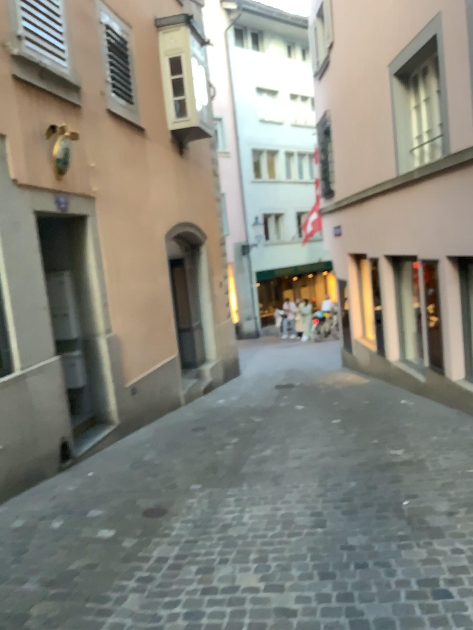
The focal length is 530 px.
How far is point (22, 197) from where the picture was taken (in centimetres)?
466

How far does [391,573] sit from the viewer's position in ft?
8.48

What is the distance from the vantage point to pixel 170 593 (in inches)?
103

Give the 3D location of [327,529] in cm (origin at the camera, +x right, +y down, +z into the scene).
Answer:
(55, 131, 316)

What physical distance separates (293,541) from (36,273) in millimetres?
3227

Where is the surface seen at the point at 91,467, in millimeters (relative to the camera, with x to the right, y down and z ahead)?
(-1321, 1462, 4867)

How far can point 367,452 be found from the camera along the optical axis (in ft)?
15.2

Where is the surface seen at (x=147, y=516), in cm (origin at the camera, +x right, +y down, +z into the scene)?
(-60, 143, 364)

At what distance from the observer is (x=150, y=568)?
2.90m

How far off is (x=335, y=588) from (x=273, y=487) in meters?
1.51

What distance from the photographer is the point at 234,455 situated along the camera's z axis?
4980 millimetres

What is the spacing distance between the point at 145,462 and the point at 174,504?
117cm

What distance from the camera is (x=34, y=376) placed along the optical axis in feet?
15.2

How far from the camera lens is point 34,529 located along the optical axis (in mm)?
3553

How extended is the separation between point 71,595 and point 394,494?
6.99 feet

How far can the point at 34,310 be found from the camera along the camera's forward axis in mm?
4750
